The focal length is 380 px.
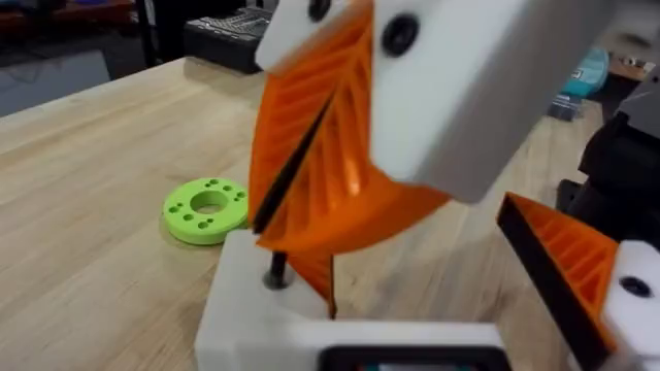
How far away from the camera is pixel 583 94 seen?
0.71 metres

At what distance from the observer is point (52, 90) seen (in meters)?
1.34

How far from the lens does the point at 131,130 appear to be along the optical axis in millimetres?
522

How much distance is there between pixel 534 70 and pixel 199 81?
659 millimetres

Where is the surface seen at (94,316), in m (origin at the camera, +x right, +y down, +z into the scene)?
(-0.187, 0.102, 0.301)

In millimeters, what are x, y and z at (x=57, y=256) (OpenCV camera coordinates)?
(-247, 61, 343)

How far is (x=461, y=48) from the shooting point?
0.09m

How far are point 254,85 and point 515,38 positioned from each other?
0.64 meters

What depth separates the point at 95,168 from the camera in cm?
44.8

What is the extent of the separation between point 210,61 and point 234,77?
0.09m

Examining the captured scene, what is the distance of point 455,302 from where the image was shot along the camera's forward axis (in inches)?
13.79

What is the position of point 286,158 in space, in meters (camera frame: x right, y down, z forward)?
(-0.016, -0.012, 0.147)

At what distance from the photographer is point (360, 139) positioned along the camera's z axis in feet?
0.38

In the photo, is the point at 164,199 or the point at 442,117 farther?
the point at 164,199

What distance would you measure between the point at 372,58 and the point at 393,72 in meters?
0.01

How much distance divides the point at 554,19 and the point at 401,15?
0.04 m

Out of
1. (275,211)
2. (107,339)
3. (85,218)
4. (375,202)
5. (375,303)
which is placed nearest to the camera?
(375,202)

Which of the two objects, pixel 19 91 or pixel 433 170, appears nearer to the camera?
pixel 433 170

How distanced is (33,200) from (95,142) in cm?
11.9

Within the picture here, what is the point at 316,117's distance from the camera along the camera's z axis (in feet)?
0.44

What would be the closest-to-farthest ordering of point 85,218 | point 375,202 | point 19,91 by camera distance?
point 375,202
point 85,218
point 19,91

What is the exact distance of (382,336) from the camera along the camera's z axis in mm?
92

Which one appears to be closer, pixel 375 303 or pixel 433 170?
pixel 433 170
